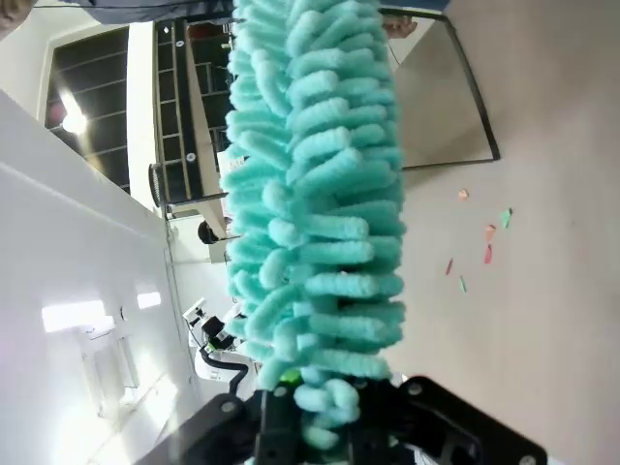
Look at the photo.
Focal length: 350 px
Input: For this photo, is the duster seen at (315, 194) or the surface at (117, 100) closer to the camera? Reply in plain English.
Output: For the duster seen at (315, 194) versus the surface at (117, 100), closer to the camera is the duster seen at (315, 194).
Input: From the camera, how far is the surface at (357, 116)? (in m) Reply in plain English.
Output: Relative to the camera, the surface at (357, 116) sits at a depth of 0.106 meters.
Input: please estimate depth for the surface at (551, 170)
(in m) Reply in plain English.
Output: In this image, the depth of the surface at (551, 170) is roughly 0.261 meters.
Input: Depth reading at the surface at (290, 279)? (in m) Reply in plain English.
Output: The distance from the camera to the surface at (290, 279) is 0.111 meters.
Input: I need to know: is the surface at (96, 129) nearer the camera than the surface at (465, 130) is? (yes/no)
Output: no
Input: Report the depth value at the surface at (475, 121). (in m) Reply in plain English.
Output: In this image, the depth of the surface at (475, 121) is roughly 0.339 meters.
